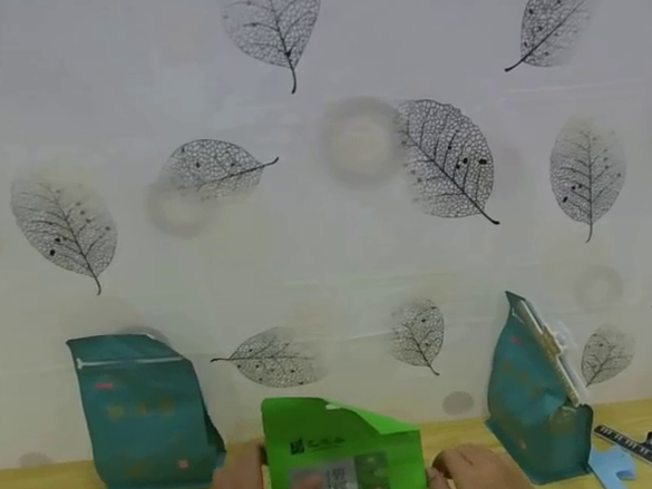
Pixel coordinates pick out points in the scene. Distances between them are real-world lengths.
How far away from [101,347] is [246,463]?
24.6 centimetres

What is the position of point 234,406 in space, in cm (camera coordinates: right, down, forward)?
(-12.0, 23.6, 67.7)

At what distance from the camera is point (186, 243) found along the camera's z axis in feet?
1.973

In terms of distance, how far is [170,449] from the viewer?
616 mm

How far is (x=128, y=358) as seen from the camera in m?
0.614

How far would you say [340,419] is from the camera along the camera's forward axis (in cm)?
48.1

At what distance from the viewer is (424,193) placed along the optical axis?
59.4cm

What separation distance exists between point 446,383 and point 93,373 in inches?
17.41

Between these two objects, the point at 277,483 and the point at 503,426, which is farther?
the point at 503,426

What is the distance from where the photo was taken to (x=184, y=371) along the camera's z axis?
62.1 cm

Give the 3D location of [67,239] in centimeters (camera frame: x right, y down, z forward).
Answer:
(-28.2, -0.4, 60.1)

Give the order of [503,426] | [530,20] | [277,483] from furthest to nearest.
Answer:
[503,426]
[530,20]
[277,483]

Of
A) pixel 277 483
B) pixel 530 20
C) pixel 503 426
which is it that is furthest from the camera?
pixel 503 426

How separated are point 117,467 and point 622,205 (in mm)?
696

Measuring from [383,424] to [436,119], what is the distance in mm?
350

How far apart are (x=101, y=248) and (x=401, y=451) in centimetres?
40.2

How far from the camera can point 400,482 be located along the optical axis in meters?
0.479

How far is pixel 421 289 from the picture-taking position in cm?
63.7

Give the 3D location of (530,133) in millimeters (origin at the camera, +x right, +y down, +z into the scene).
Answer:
(224, -134, 584)

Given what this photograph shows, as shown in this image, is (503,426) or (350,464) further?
(503,426)

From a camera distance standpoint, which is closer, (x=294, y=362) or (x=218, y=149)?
(x=218, y=149)

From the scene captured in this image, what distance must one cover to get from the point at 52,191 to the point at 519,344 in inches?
22.01

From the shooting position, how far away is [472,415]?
0.705 m
